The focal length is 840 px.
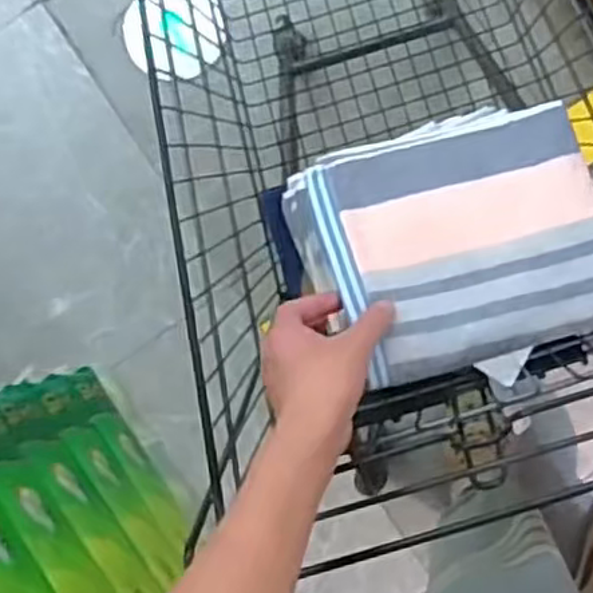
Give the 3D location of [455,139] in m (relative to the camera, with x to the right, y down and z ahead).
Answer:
(0.137, -0.135, 0.698)

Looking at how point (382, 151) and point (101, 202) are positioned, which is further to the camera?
point (101, 202)

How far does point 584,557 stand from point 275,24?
0.987 meters

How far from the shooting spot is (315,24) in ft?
3.340

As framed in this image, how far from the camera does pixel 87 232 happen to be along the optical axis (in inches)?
64.20

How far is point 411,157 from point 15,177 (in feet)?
3.682

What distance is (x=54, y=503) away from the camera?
3.663 ft

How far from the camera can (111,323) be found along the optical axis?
5.334 ft

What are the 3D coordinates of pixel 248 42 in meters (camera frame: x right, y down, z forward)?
(-0.055, -0.308, 1.017)

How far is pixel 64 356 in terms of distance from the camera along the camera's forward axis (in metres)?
1.624

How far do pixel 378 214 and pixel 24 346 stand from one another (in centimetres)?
112.1

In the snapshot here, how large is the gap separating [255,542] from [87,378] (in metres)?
0.976

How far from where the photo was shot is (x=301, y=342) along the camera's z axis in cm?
58.4

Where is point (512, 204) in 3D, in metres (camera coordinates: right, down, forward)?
(0.180, -0.077, 0.674)

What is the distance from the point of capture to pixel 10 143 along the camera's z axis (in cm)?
162.0

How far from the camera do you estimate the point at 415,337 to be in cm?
64.4

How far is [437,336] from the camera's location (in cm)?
64.7

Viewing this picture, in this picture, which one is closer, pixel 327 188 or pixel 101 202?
pixel 327 188

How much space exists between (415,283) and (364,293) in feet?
0.137

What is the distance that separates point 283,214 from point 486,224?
29.3 cm
